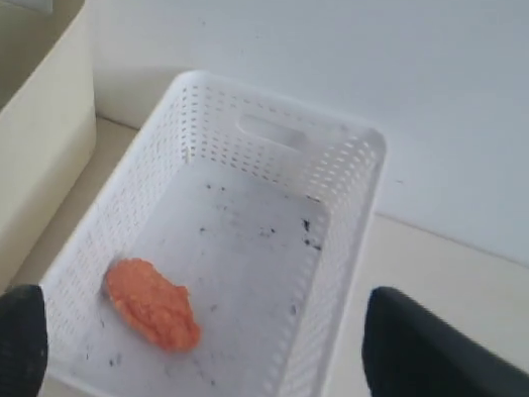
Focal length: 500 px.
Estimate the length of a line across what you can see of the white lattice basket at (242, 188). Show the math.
Actual size: about 14.4 cm
Opposite edges: (73, 236), (342, 310)
Size in the image = sqrt((342 - 73)^2 + (310 - 236)^2) = 279 px
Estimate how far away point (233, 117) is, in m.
0.35
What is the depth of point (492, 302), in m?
0.36
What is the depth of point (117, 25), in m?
0.34
